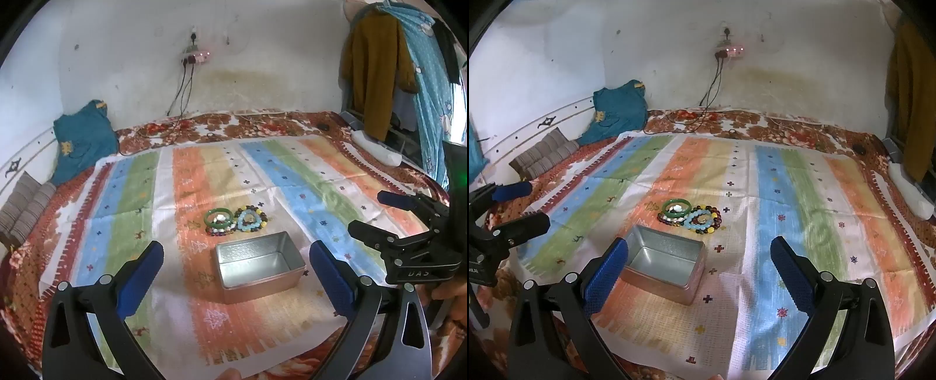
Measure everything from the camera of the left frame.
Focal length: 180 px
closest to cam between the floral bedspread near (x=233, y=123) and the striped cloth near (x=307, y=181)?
the striped cloth
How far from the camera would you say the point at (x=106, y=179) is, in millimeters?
about 581 mm
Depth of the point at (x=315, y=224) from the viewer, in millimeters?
about 432 mm
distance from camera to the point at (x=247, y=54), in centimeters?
about 86.9 cm
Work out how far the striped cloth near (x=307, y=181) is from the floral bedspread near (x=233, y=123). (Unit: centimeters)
about 60.6 cm
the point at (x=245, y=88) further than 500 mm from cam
yes
